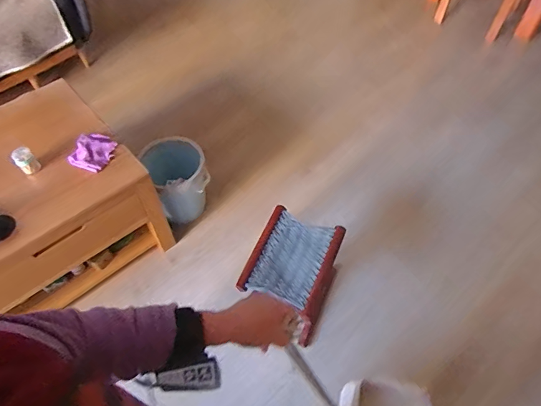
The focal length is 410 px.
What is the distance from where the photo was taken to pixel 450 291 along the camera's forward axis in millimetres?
1512

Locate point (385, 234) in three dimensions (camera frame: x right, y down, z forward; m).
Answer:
(0.451, 0.125, 1.612)

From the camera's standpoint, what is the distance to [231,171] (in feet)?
6.021

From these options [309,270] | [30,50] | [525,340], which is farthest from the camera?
[30,50]

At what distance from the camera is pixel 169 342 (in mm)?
459

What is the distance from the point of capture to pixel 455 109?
2041 millimetres

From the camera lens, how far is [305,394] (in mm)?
1278

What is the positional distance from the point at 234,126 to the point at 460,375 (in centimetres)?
140.3

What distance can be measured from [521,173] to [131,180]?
5.503 ft

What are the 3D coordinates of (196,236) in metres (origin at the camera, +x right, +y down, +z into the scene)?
(-0.284, 0.128, 1.564)

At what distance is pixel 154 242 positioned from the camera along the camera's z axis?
5.023ft

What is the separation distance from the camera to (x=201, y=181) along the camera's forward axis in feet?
4.939

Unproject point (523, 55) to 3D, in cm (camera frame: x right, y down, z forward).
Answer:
(138.8, -80.6, 225.0)

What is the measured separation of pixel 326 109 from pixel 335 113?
0.167ft

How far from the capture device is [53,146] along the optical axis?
141.1 cm

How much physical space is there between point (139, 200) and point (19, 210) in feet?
1.143

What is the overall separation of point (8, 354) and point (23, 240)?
1026 millimetres

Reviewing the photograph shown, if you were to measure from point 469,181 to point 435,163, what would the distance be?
167mm

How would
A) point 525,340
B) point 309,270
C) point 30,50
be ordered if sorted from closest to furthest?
point 309,270 → point 525,340 → point 30,50

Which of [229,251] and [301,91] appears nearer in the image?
[229,251]

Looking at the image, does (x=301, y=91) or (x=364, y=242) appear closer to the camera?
(x=364, y=242)

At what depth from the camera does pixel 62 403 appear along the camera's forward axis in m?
0.244

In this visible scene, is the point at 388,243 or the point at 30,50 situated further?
the point at 30,50
